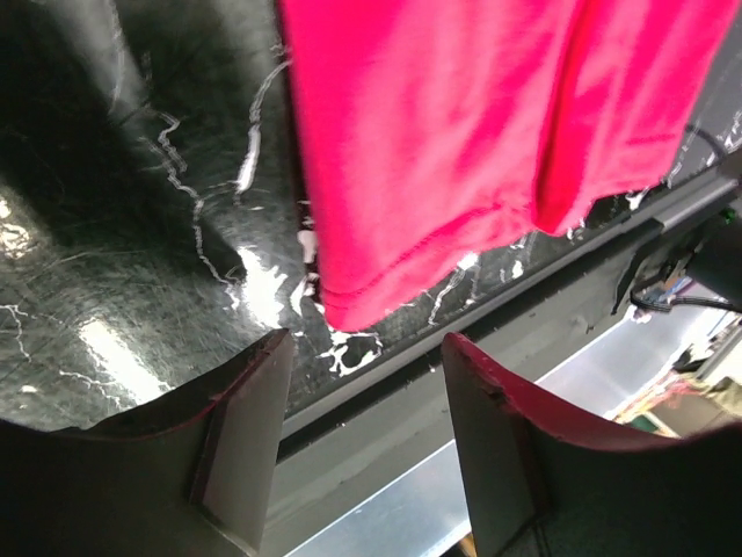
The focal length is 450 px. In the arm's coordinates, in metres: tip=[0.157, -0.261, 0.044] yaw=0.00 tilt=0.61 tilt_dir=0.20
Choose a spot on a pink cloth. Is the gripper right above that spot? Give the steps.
Pink cloth: pixel (467, 124)
Going straight down, the gripper lands at: (335, 304)
Gap right in the picture ≈ 0.058 m
Gap up in the picture ≈ 0.051 m
Picture right, in the arm's axes = (cos(yaw), sin(yaw)) = (cos(0.00), sin(0.00)) = (1.000, 0.000)
Picture up, in the arm's axes = (-sin(yaw), cos(yaw)) = (0.000, 1.000)
Move = gap right × picture right + gap up × picture up = 0.058 × (1.000, 0.000) + 0.051 × (0.000, 1.000) = (0.058, 0.051) m
Goal = tip + move = (0.157, -0.261) + (0.058, 0.051) = (0.215, -0.210) m
Distance to move = √(0.058² + 0.051²) = 0.077 m
Lined up (within 0.02 m)? 0.077 ≥ 0.02, so no
